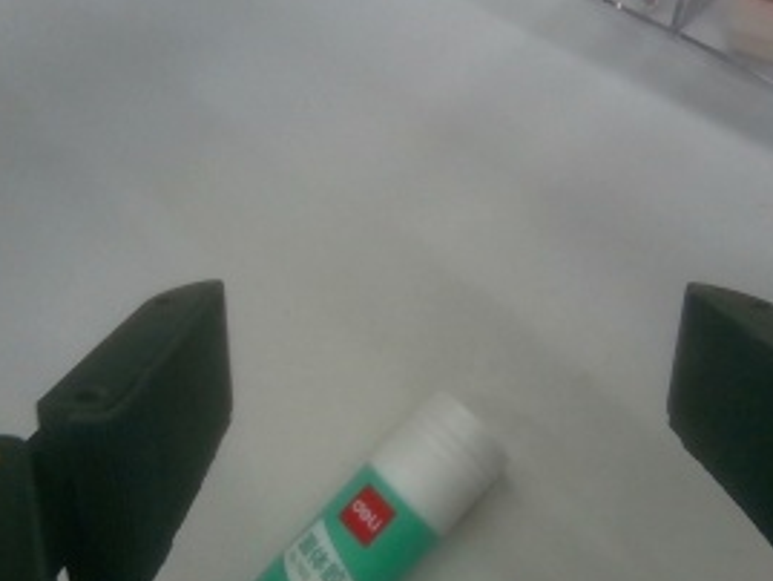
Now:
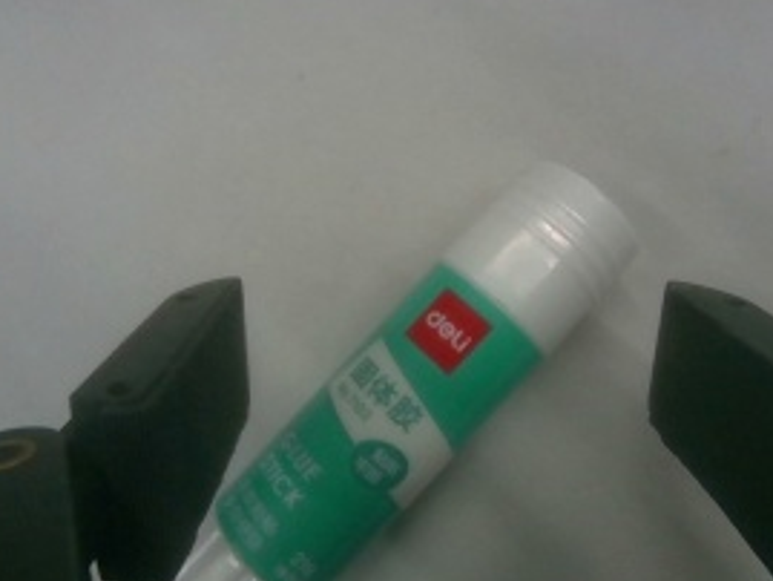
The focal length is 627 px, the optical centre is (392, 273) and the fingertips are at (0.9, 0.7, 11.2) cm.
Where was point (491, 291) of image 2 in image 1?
[398, 487]
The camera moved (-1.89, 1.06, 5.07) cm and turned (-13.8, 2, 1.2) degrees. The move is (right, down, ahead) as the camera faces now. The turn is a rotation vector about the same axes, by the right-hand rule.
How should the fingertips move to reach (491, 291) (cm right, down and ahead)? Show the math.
Same point in image 1: (398, 487)
Lens distortion: small
Corrected for the turn = (398, 487) rotated by (13.8, -2, -1.2) degrees = (379, 328)
Shift in x = 379 - 491 = -112 px
Pixels from centre = 379 - 392 = -13 px
Depth = (focal length * move right - pixels from centre * move ahead) / shift = (627 * (-1.89) - (-13) * 5.07) / (-112) = (-1185.03 - (-65.91)) / (-112) = -1119.12 / (-112) = 10.0 cm
Right of the camera = (x - centre x) * depth / focal length = (491 - 392) * 10.0 / 627 = 1.6 cm
Down from the camera = (y - centre y) * depth / focal length = (291 - 273) * 10.0 / 627 = 0.3 cm
Offset = (right, down, depth) - fingertips = (1.6, 0.3, 10.0) - (0.9, 0.7, 11.2) = (0.7, -0.4, -1.2) cm
Between the fingers? yes
